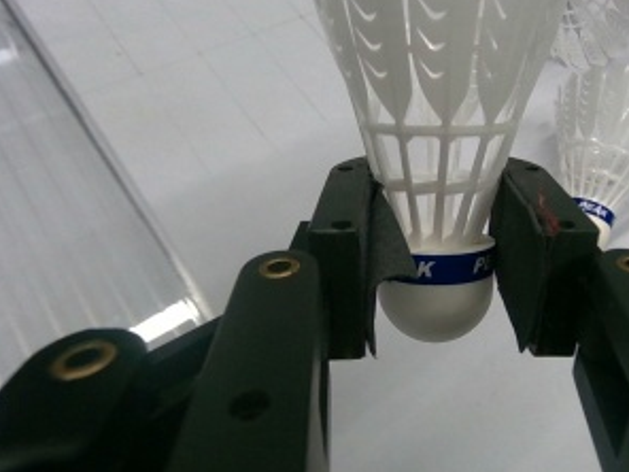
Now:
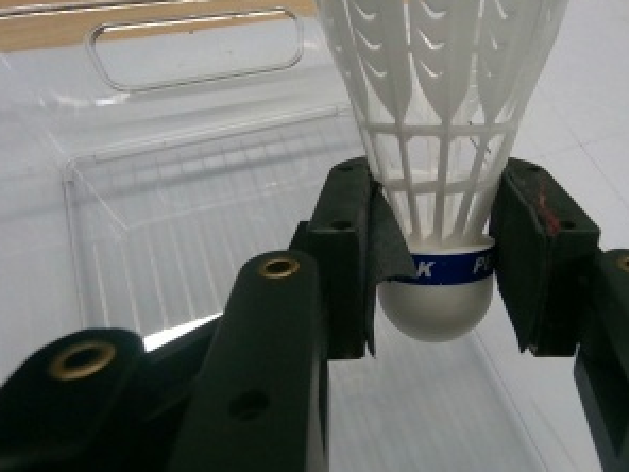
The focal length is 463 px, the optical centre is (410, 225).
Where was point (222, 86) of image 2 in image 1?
out of view
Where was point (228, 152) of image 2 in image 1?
out of view
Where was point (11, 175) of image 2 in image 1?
out of view
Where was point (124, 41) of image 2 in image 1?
out of view
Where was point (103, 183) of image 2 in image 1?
out of view
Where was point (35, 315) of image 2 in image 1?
out of view
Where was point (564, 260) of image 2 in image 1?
on the gripper
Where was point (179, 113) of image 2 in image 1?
out of view
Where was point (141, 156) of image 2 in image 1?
out of view
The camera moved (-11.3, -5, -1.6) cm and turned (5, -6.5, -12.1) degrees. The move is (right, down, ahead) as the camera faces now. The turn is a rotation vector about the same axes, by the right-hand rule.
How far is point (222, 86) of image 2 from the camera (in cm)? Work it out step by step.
Match in image 1: out of view, so can't triangulate
Depth ≈ 26.1 cm
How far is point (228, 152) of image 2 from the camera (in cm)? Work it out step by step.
Match in image 1: out of view, so can't triangulate
Depth ≈ 23.9 cm
